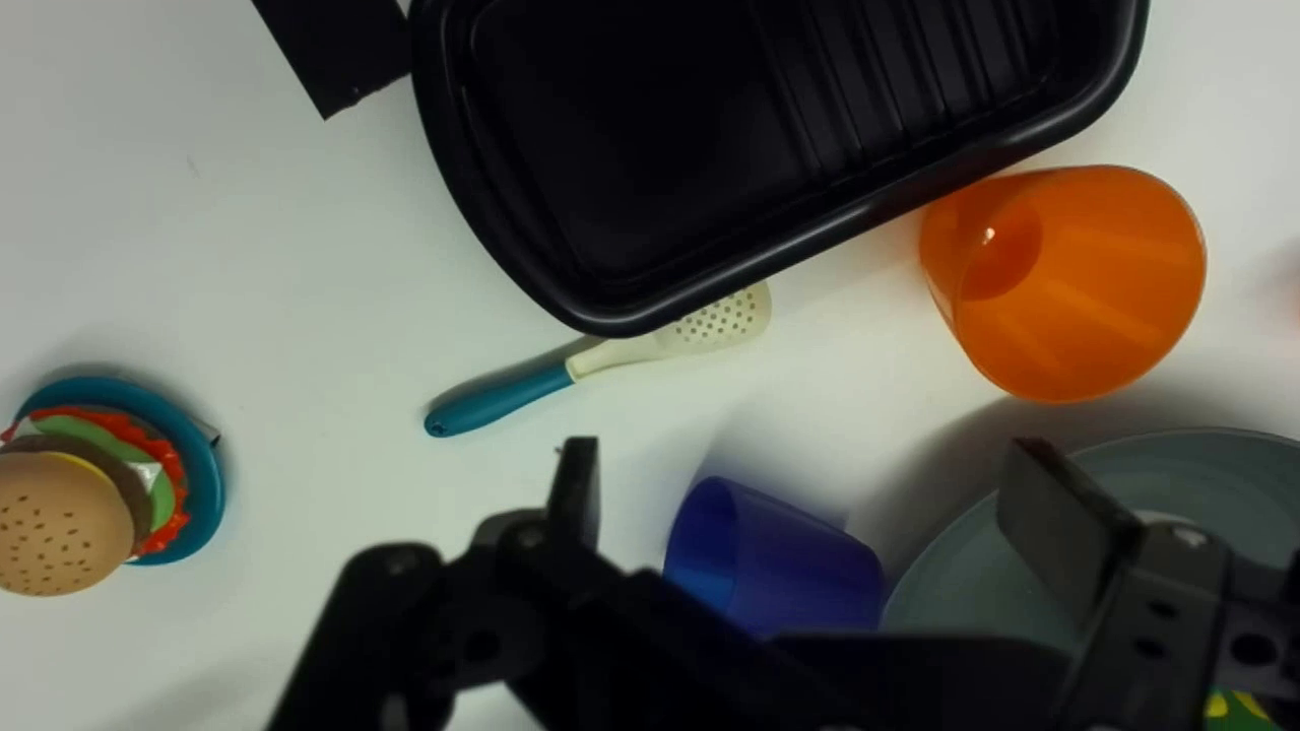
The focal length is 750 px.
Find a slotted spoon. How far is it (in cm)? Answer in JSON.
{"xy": [508, 395], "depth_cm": 32.4}
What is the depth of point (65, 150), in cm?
30.0
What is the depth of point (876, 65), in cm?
28.2
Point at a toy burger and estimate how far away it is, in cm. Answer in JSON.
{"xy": [72, 517], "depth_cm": 28.9}
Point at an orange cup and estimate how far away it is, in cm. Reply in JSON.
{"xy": [1065, 284], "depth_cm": 28.9}
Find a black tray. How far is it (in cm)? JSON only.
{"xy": [660, 153], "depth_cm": 29.6}
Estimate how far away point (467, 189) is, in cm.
27.7
